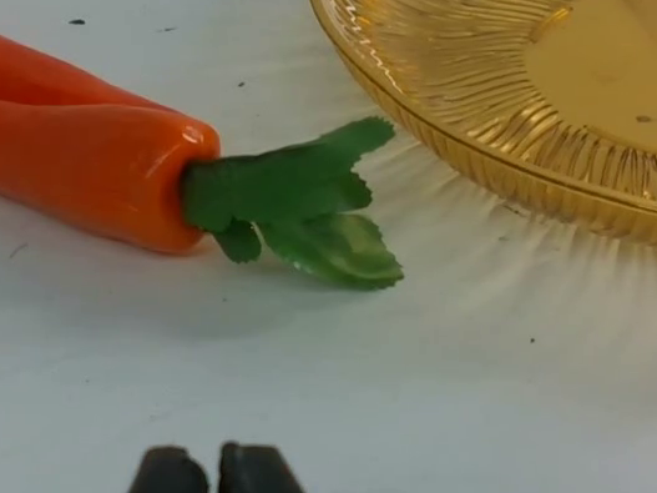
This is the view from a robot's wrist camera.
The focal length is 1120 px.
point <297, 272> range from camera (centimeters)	32.7
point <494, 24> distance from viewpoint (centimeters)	41.3
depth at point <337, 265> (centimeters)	30.9
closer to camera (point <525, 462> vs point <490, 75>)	point <525, 462>
